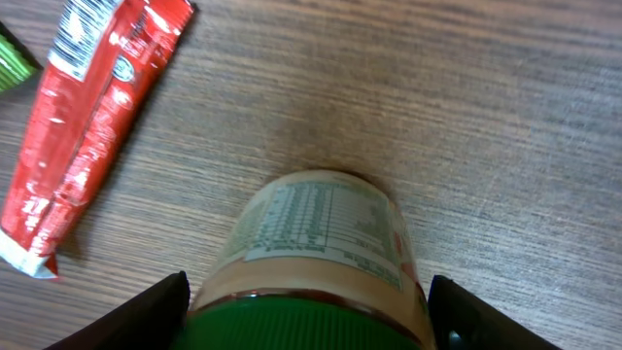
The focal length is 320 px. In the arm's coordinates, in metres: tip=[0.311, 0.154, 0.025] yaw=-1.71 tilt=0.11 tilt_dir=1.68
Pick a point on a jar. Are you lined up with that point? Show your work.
Jar: at (316, 233)
Going straight down, the gripper lands at: (318, 220)
Error right in the image ≈ 0.003 m
Error up in the image ≈ 0.025 m (as if seen from straight overhead; perspective puts the point's pixel below the landing spot)
Image right, in the arm's axes = (cos(yaw), sin(yaw)) = (cos(-1.71), sin(-1.71)) = (-0.139, -0.990)
Image up, in the arm's axes = (-sin(yaw), cos(yaw)) = (0.990, -0.139)
Move = error right · image right + error up · image up = 0.003 · (-0.139, -0.990) + 0.025 · (0.990, -0.139) = (0.024, -0.006) m
Target = tip + move = (0.311, 0.154) + (0.024, -0.006) = (0.335, 0.148) m
Distance to move = √(0.024² + (-0.006)²) = 0.025 m
Lined up (within 0.02 m)? 0.025 ≥ 0.02, so no
